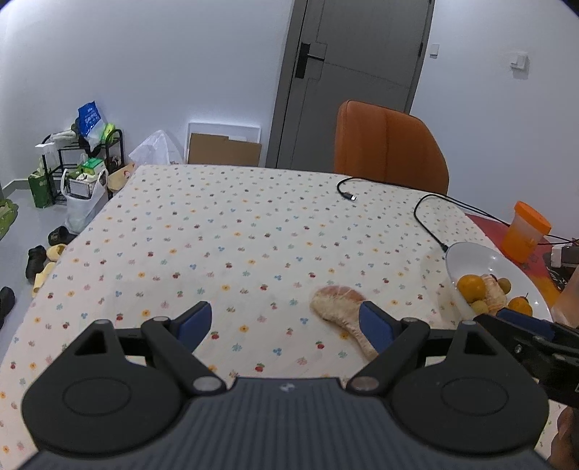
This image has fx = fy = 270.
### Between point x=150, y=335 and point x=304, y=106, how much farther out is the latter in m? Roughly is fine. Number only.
1.4

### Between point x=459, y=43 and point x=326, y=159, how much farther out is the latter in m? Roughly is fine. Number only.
0.8

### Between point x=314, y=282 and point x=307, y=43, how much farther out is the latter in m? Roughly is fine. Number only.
1.0

